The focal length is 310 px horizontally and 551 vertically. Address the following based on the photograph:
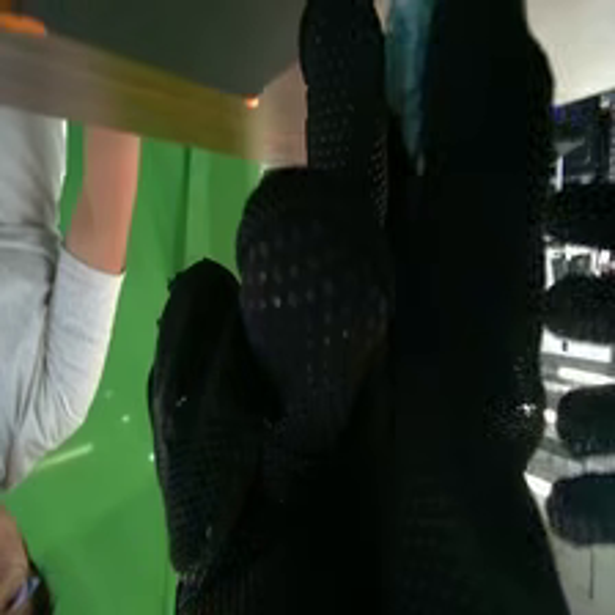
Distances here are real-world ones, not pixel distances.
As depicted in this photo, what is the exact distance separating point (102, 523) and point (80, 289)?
0.734 meters

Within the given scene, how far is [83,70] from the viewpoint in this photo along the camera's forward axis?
24.8 cm

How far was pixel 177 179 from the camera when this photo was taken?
1.170m

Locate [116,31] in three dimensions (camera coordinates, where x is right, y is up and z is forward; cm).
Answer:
(-12.7, 10.1, 20.1)

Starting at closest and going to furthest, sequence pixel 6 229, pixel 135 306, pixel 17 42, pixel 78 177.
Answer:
pixel 17 42 < pixel 6 229 < pixel 78 177 < pixel 135 306

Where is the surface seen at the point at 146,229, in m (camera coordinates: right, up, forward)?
(-0.586, 0.155, 1.103)

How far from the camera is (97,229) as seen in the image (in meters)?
0.549

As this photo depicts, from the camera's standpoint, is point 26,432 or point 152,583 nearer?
point 26,432

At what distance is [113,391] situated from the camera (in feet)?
3.490

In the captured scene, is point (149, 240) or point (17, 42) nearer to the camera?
point (17, 42)

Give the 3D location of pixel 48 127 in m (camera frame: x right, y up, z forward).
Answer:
(-0.507, 0.194, 0.593)

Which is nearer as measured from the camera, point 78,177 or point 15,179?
point 15,179

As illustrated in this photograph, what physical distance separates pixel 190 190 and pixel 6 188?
2.179 feet

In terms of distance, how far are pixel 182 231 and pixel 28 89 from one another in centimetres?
97.8

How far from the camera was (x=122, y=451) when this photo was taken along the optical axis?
3.599 feet

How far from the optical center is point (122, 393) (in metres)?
1.086

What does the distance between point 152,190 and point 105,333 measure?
57.6cm

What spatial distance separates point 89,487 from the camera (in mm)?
1032

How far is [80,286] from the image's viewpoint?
56.7 cm

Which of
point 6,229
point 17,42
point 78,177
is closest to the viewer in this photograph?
point 17,42

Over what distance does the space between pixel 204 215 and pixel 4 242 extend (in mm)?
710

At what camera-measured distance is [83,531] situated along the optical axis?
1.027 metres

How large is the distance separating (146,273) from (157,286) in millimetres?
49
